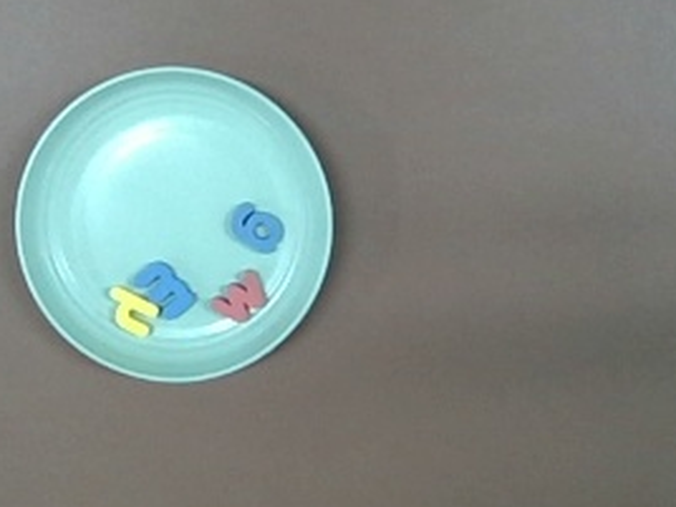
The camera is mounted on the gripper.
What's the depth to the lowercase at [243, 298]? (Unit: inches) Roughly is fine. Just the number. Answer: 25
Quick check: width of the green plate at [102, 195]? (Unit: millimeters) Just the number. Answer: 200
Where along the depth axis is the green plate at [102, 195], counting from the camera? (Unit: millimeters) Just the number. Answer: 634
